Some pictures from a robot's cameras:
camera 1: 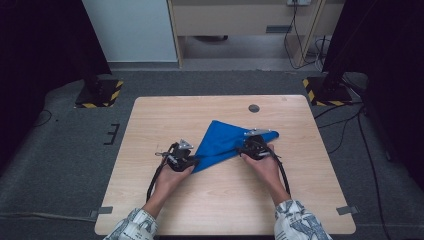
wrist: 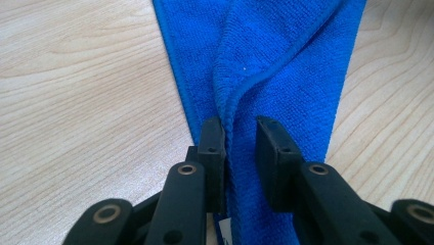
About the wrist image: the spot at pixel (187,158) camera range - 8.2cm
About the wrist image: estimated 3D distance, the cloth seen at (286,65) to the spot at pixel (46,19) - 15.2cm
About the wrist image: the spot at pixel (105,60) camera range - 13.1cm
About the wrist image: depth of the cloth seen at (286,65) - 12.6cm
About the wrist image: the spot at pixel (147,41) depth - 14.0cm
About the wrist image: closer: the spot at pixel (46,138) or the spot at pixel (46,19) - The spot at pixel (46,138)
